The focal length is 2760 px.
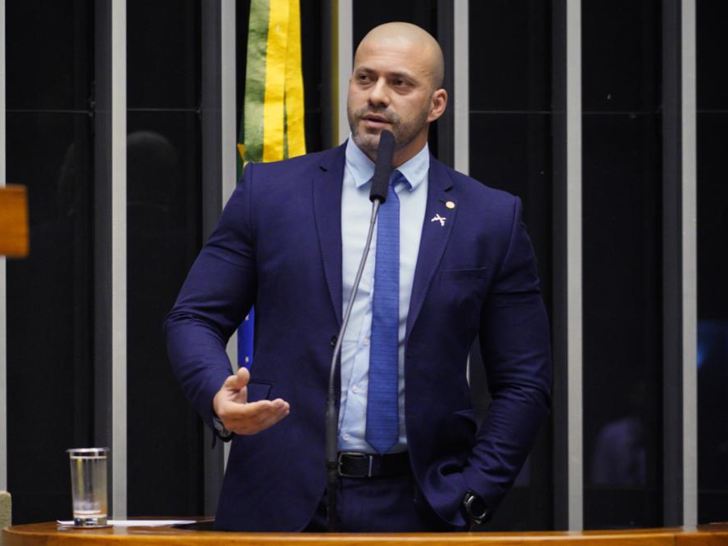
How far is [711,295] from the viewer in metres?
10.6

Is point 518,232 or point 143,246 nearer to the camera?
point 518,232

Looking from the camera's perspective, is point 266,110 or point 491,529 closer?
point 266,110

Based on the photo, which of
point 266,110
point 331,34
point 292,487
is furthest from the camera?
point 331,34

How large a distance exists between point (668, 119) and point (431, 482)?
5.80 meters

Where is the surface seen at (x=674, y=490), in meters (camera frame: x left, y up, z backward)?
(-1.15, -0.81, -10.23)

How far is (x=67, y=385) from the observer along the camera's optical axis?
393 inches

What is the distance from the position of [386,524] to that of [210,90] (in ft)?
17.7

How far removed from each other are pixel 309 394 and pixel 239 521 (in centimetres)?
26

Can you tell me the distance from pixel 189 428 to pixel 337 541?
21.1 ft

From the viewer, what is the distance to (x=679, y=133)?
10.1 meters

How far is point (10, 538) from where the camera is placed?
4262 millimetres

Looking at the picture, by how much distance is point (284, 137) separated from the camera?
25.2ft

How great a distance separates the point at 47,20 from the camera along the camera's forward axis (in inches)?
395

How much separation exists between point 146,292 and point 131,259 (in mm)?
138

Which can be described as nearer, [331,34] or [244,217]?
[244,217]

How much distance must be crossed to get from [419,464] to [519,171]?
5.90 m

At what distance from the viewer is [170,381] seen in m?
10.1

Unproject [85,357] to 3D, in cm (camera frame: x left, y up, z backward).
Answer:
(101, -31, -1004)

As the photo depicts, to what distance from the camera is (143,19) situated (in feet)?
33.3

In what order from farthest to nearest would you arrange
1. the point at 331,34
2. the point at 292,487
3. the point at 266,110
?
the point at 331,34
the point at 266,110
the point at 292,487

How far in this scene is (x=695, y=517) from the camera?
10.1 meters

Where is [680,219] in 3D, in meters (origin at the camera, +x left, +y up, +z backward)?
(-1.16, 0.20, -10.10)
